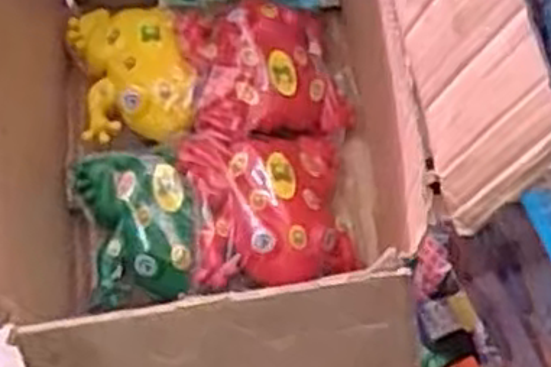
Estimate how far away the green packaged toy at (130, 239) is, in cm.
86.3
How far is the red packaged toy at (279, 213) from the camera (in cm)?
86.9
